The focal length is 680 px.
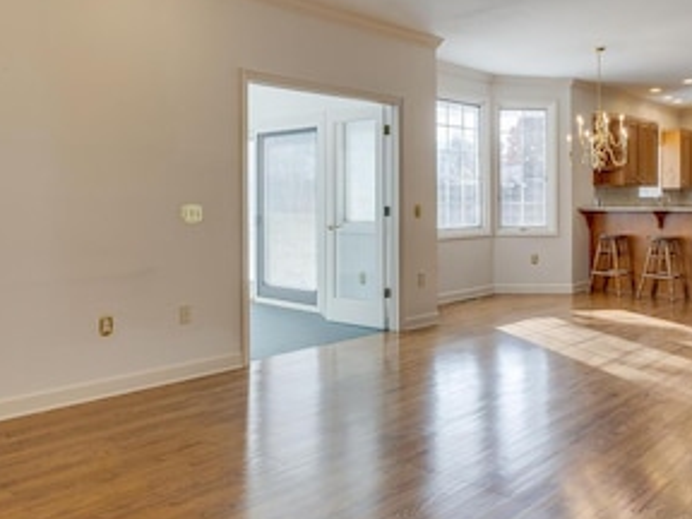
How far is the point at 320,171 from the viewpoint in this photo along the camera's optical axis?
6821 mm

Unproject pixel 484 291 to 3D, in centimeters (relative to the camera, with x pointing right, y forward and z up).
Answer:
(169, 805, -38)

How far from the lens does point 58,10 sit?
400 centimetres

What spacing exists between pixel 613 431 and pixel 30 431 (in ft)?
9.65

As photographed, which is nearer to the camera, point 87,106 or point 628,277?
point 87,106

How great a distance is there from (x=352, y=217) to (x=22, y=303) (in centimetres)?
322

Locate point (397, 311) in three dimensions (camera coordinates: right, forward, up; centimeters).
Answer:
(50, 610, -45)

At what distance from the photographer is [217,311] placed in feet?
15.7

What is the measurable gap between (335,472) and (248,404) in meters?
1.17

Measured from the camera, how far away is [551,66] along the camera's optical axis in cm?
721

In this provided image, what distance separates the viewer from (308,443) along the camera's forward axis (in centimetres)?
341

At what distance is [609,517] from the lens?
8.06 ft

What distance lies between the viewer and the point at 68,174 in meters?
4.10

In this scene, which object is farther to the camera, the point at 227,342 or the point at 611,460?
the point at 227,342

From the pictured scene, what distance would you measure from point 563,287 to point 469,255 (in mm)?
1292

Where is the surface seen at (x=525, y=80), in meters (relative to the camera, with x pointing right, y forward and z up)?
(2.19, 7.91, 2.18)

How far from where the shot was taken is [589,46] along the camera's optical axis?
6247mm

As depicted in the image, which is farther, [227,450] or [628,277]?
[628,277]

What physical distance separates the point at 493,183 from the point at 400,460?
214 inches

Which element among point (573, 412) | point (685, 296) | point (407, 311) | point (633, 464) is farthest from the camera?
point (685, 296)

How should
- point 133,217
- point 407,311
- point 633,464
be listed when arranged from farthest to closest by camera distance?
point 407,311
point 133,217
point 633,464

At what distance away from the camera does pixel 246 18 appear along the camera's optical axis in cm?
478

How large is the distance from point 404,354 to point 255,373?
1.13 m
